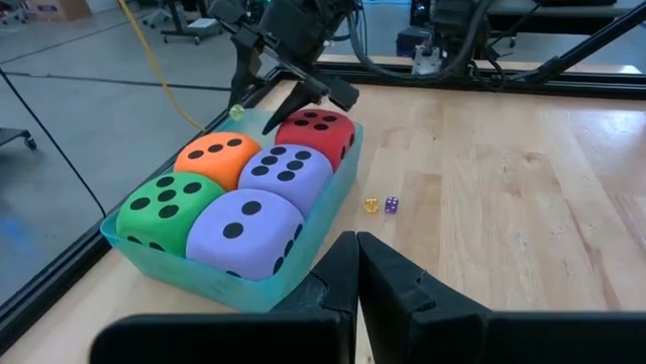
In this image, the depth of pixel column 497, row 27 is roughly 857 millimeters.
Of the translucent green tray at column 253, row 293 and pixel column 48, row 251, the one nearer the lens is the translucent green tray at column 253, row 293.
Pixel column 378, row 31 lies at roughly 3494 millimeters from the camera.
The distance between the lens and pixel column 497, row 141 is 487 millimeters.
